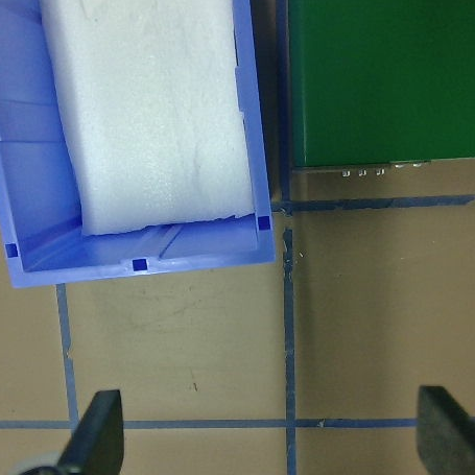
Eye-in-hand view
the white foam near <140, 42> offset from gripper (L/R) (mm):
left by 94
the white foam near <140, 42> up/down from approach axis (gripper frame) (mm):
up by 190
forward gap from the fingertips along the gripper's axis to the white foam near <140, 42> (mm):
297
